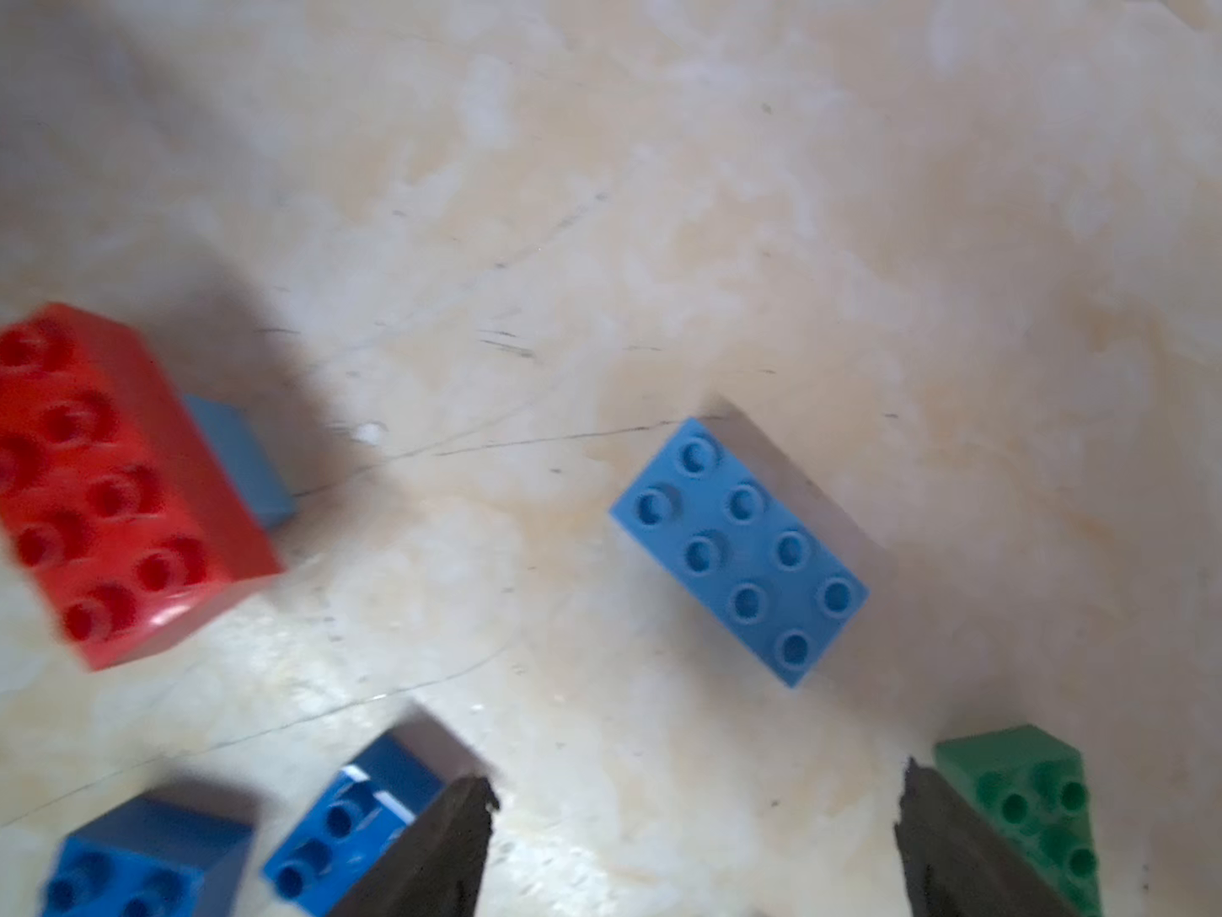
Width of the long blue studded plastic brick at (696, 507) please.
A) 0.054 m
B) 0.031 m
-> B)
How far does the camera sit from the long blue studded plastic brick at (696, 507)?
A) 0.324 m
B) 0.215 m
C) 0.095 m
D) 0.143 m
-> D)
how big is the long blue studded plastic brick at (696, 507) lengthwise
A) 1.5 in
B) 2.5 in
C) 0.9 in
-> B)
